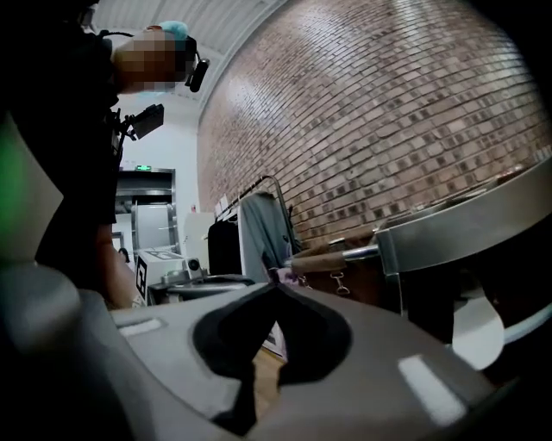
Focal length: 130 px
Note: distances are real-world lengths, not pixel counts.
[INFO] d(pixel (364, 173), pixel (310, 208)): 38 cm
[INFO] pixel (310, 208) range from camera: 81 cm
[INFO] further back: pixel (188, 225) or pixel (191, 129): pixel (191, 129)
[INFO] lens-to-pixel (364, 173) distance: 57 cm
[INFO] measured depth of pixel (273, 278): 54 cm
